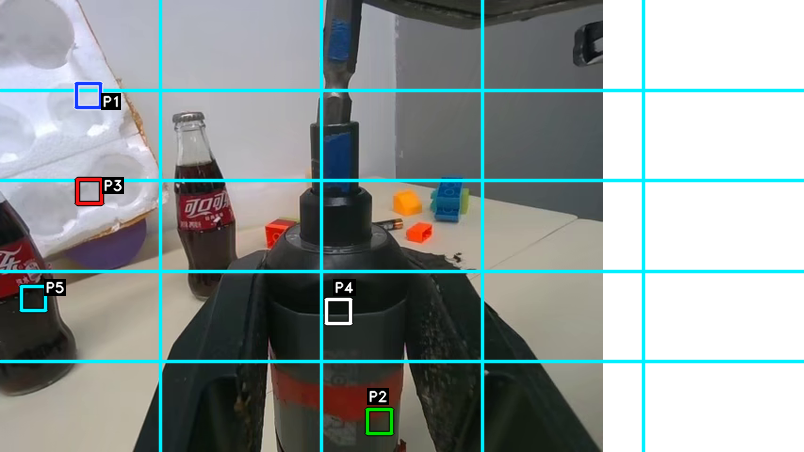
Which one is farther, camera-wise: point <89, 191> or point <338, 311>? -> Point <89, 191>.
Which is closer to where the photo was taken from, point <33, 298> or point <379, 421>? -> Point <379, 421>.
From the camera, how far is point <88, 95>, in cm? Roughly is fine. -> 40 centimetres.
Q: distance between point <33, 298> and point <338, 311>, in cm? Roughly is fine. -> 27 centimetres.
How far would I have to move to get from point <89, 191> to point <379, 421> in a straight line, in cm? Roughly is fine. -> 42 centimetres.
